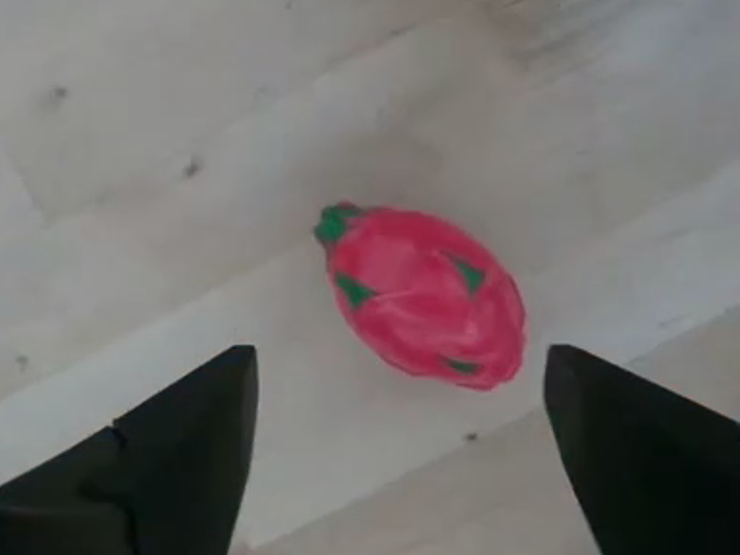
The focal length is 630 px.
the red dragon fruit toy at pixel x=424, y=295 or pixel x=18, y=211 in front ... The red dragon fruit toy at pixel x=424, y=295.
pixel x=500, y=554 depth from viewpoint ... 23.6cm.
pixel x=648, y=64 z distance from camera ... 21.4cm.
